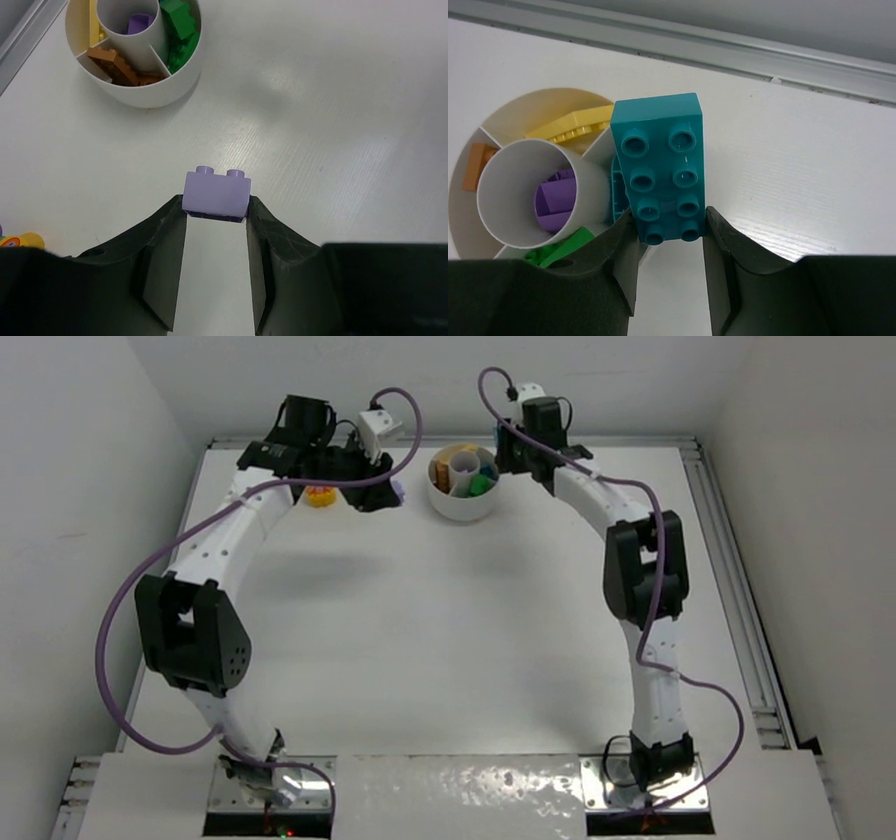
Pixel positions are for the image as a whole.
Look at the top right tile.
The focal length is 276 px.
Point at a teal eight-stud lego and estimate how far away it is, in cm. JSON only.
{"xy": [660, 165], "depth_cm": 10.4}
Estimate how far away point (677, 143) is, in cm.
9.8
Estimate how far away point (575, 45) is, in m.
0.30
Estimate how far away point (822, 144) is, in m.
0.26
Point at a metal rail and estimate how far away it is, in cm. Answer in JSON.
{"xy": [728, 52], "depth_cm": 29.4}
